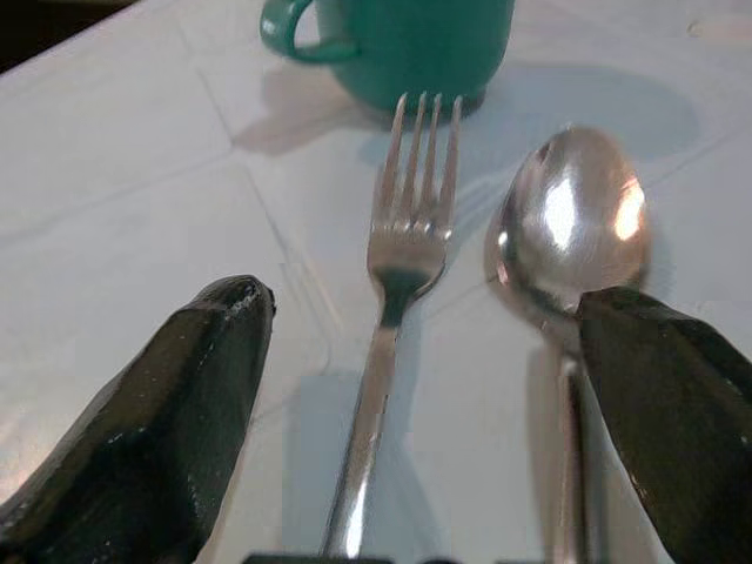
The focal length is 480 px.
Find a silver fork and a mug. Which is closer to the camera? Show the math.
Silver fork: pixel (411, 232), depth ~ 13.6 cm
Mug: pixel (388, 49), depth ~ 16.3 cm
Compare the depths: 13.6 < 16.3
Closer: silver fork
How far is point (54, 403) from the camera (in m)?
0.12
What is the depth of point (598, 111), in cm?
18.9
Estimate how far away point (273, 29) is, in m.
0.16
